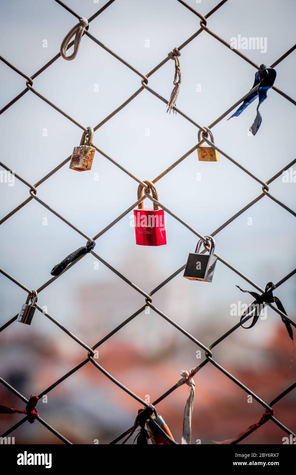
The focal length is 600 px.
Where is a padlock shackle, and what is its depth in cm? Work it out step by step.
Location: (153, 192)
Edges: (145, 180), (154, 210)
Size in the image = √((154 - 145)² + (210 - 180)²) = 31 px
True size ≈ 3.5 cm
Distance from the camera = focal length · true size / size in the image = 600 · 3.5 / 31 = 67.7 cm
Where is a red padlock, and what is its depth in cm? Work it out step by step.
Location: (149, 221)
Edges: (145, 181), (152, 245)
Size in the image = √((152 - 145)² + (245 - 181)²) = 64 px
True size ≈ 7.1 cm
Distance from the camera = focal length · true size / size in the image = 600 · 7.1 / 64 = 66.6 cm
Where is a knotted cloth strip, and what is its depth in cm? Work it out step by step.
Location: (188, 405)
Edges: (186, 443), (191, 369)
Size in the image = √((191 - 186)² + (443 - 369)²) = 74 px
True size ≈ 8.4 cm
Distance from the camera = focal length · true size / size in the image = 600 · 8.4 / 74 = 68.1 cm
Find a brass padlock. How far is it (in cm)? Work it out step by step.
Location: (83, 153)
Edges: (78, 171), (91, 127)
Size in the image = √((91 - 78)² + (171 - 127)²) = 46 px
True size ≈ 5.0 cm
Distance from the camera = focal length · true size / size in the image = 600 · 5.0 / 46 = 65.2 cm
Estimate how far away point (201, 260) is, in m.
0.639
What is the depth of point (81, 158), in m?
0.652
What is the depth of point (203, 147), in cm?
65.4
